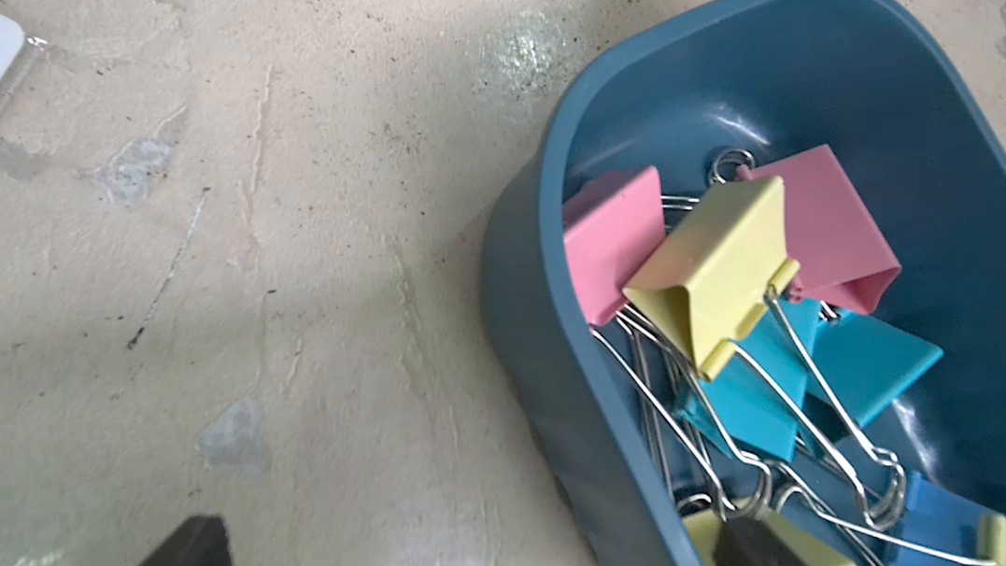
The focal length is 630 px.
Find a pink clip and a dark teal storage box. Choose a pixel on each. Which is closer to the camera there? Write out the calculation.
Pink clip: at (616, 205), depth ≈ 17.8 cm
Dark teal storage box: at (798, 65), depth ≈ 21.2 cm
Compare the depths: 17.8 < 21.2
Closer to the camera: pink clip
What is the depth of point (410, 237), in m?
0.179
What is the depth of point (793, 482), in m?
0.197
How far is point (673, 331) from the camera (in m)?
0.175
